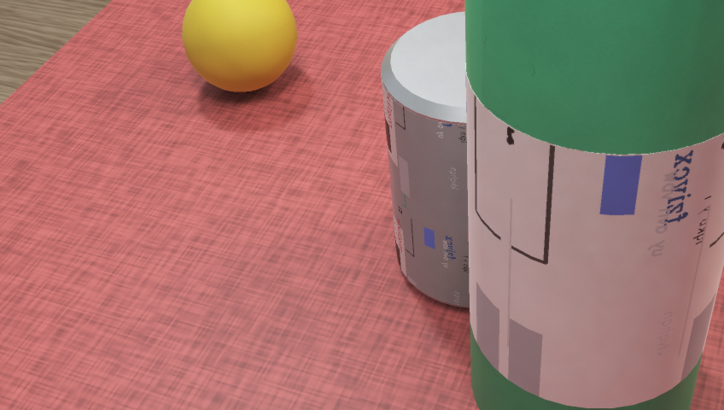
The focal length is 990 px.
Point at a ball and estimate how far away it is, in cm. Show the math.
Location: (239, 41)
Endpoints: (183, 46), (295, 46)
Span in pixels = 295 - 183 = 112 px
Actual span ≈ 6.1 cm
Depth = focal length × actual span / span in pixels = 990 × 6.1 / 112 = 53.9 cm
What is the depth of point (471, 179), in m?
0.32
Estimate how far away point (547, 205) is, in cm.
28.8
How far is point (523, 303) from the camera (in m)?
0.32
